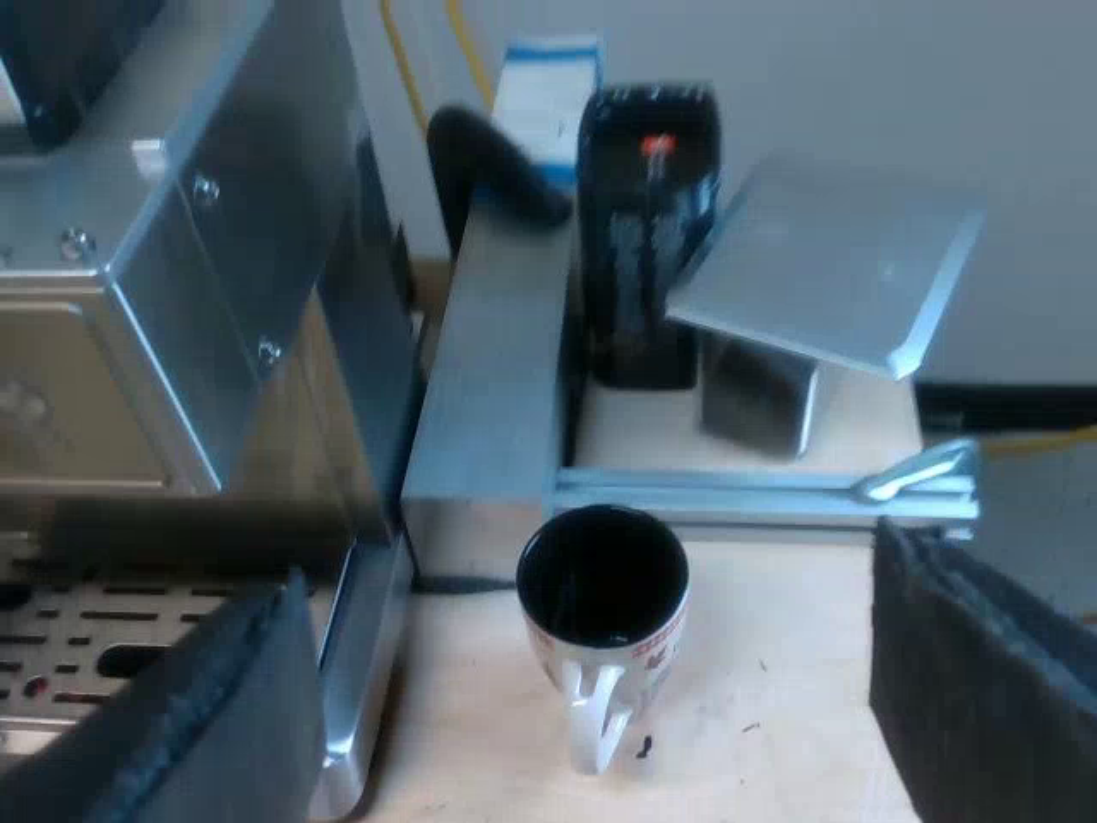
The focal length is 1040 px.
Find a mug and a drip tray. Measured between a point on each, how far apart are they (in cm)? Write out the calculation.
Mug: pixel (604, 582), depth ≈ 54.2 cm
Drip tray: pixel (120, 624), depth ≈ 55.0 cm
Offset in the image plane ≈ 25.3 cm
Depth offset = 55.0 - 54.2 = 0.8 cm
Straight-line distance = √(offset in the image plane² + depth offset²) = √(25.3² + 0.8²) = 25.3 cm
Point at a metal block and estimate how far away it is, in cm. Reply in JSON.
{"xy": [497, 360], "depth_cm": 63.1}
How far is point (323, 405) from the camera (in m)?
0.492
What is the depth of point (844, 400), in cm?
70.3
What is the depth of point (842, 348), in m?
0.560
